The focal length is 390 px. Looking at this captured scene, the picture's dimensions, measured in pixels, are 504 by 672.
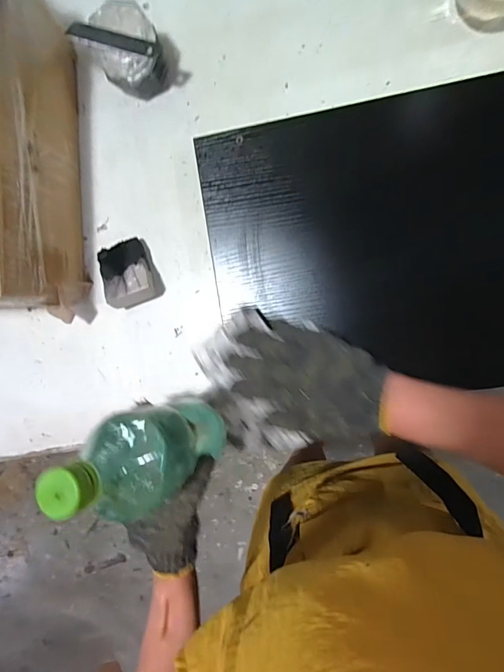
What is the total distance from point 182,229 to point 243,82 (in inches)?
6.95

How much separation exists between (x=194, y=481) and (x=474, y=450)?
0.25 metres

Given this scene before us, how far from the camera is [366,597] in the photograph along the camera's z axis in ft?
0.71

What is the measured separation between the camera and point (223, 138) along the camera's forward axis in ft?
1.41

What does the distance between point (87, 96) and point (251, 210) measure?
0.802ft

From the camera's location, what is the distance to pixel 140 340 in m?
0.48

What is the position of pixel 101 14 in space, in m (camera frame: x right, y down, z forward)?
(-0.152, -0.325, 0.413)

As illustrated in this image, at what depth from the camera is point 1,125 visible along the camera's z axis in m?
0.36

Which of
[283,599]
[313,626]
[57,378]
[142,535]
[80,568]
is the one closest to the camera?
[313,626]

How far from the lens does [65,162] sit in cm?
45.4

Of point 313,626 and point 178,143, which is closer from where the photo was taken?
point 313,626

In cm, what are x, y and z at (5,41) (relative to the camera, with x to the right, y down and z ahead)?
(-22.2, -26.5, 37.1)

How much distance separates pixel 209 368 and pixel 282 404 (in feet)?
0.31

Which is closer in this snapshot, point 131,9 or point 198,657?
point 198,657

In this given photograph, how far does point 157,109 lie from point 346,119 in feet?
0.88

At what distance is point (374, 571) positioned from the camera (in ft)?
0.79

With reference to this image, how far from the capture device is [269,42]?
44.1cm

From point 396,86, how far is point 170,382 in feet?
1.36

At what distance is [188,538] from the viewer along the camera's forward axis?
0.35m

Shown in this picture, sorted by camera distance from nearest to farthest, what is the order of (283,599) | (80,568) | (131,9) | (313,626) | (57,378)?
(313,626) < (283,599) < (131,9) < (57,378) < (80,568)

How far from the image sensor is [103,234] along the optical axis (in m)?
0.48

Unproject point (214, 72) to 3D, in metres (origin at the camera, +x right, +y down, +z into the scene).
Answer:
(-0.041, -0.297, 0.453)
